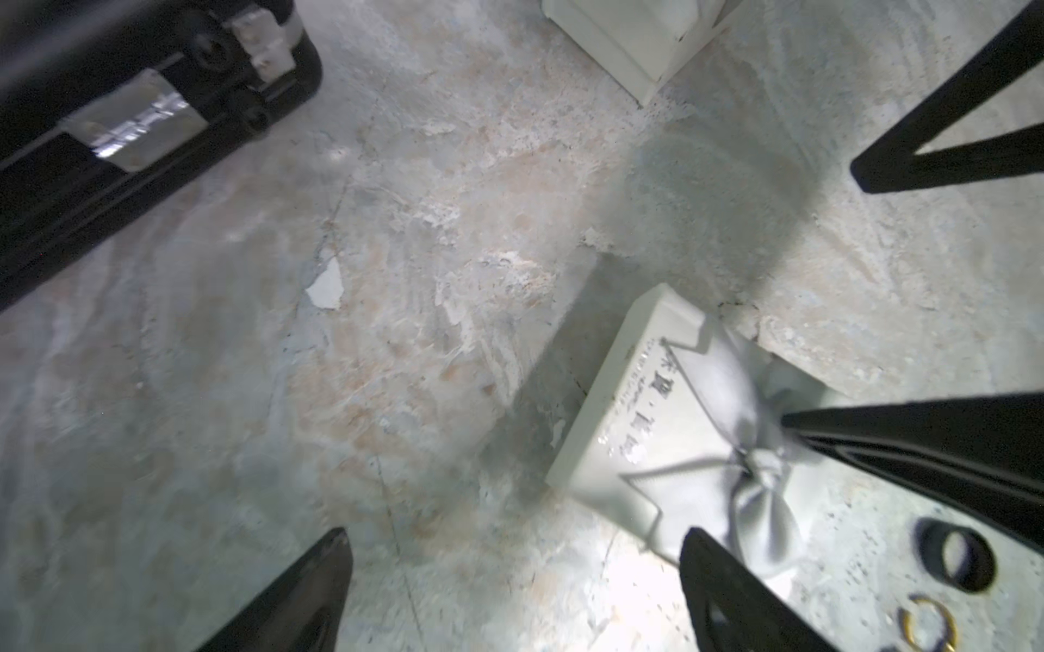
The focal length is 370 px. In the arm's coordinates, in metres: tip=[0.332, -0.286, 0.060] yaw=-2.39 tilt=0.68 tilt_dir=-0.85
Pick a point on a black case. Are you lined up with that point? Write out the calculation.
Black case: at (113, 113)
Spot straight below the gripper: (512, 498)
Error right in the image: about -0.131 m
Error up in the image: about 0.121 m
Image right, in the arm's axes = (cos(yaw), sin(yaw)) = (cos(-2.39), sin(-2.39)) = (-0.731, -0.683)
Image up, in the arm's axes = (-sin(yaw), cos(yaw)) = (0.683, -0.731)
Move = error right * image right + error up * image up = -0.131 * (-0.731, -0.683) + 0.121 * (0.683, -0.731) = (0.178, 0.001) m
New position = tip + move = (0.332, -0.286) + (0.178, 0.001) = (0.510, -0.285) m
Distance to move = sqrt(0.178^2 + 0.001^2) = 0.178 m
Lined up (within 0.02 m)? 0.178 >= 0.02, so no
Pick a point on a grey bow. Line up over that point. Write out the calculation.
Grey bow: at (727, 394)
Spot straight below the gripper: (512, 498)
Error right in the image: about 0.066 m
Error up in the image: about 0.035 m
Image right, in the arm's axes = (cos(yaw), sin(yaw)) = (cos(-2.39), sin(-2.39)) = (-0.731, -0.683)
Image up, in the arm's axes = (-sin(yaw), cos(yaw)) = (0.683, -0.731)
Move = error right * image right + error up * image up = 0.066 * (-0.731, -0.683) + 0.035 * (0.683, -0.731) = (-0.024, -0.071) m
New position = tip + move = (0.332, -0.286) + (-0.024, -0.071) = (0.308, -0.357) m
Distance to move = sqrt((-0.024)^2 + (-0.071)^2) = 0.075 m
Lined up before moving (within 0.02 m)? 0.075 >= 0.02, so no
